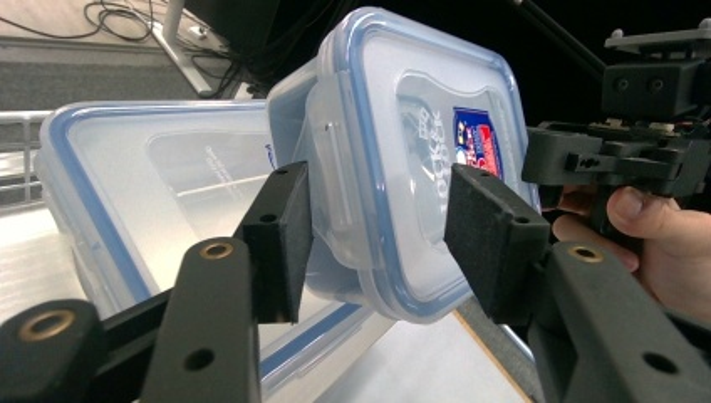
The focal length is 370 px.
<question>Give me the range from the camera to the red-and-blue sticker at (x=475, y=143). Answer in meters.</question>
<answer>0.162 m</answer>
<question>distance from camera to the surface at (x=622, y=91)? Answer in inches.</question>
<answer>8.8 in</answer>
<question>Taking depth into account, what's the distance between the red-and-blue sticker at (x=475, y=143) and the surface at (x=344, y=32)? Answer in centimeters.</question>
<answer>8.4 cm</answer>
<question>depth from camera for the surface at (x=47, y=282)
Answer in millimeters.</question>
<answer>152 mm</answer>
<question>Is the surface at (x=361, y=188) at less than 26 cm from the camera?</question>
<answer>Yes</answer>
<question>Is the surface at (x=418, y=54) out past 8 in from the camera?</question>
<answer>No</answer>
